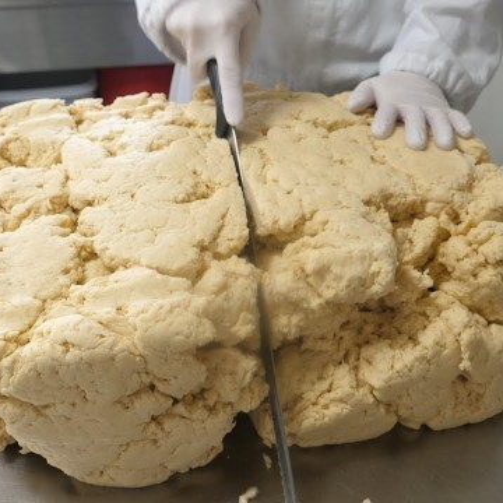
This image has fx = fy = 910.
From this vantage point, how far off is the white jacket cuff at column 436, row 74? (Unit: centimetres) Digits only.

113.6

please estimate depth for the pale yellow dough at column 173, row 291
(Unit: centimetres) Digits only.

84.0

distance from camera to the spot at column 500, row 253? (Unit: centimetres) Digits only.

89.5

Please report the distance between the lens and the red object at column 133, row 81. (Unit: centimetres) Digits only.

187.8

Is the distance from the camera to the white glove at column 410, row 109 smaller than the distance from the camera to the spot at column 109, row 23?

yes

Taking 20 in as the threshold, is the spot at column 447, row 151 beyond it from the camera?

yes

